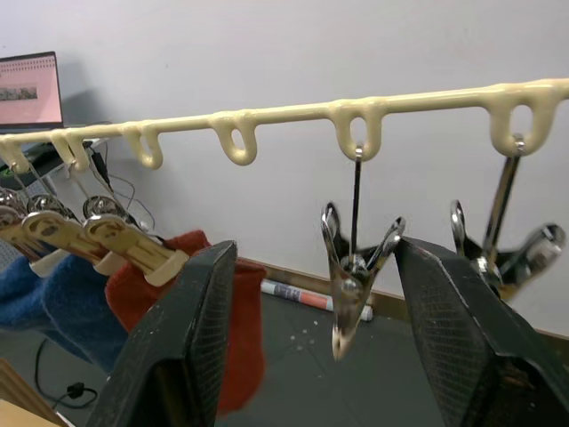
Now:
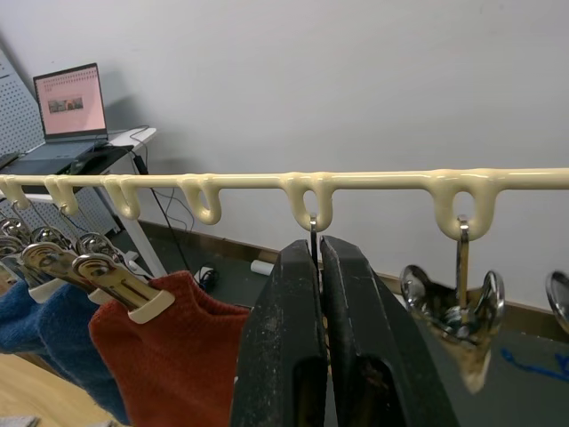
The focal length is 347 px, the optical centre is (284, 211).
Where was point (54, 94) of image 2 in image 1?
[4, 81]
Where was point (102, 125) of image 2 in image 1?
[58, 118]
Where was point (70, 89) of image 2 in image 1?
[23, 77]
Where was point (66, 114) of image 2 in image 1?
[17, 104]
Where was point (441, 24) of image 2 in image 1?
[409, 39]
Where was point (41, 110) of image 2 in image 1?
out of view
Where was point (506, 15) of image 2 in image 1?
[468, 36]
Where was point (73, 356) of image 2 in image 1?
moved
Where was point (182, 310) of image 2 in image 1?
moved
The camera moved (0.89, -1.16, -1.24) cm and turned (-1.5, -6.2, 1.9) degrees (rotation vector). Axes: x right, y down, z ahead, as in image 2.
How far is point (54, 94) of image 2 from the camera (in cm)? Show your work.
Match in image 1: (4, 81)
Lens distortion: too large to triangulate
Estimated depth ≈ 117.3 cm
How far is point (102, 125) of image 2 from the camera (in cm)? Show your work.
Match in image 1: (58, 118)
Lens distortion: small
Without the rotation = (58, 118) rotated by (1.5, 6.2, -1.9) degrees = (104, 121)
Parallax in y = 121 − 125 = -4 px, too small to triangulate
Estimated depth ≈ 111.2 cm
